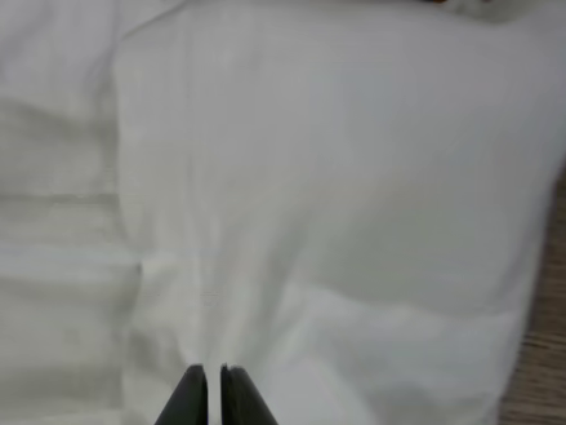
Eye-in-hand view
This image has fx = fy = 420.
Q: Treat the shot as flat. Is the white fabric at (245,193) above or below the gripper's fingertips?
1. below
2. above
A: 2. above
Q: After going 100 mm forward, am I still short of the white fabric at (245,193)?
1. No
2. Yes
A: 1. No
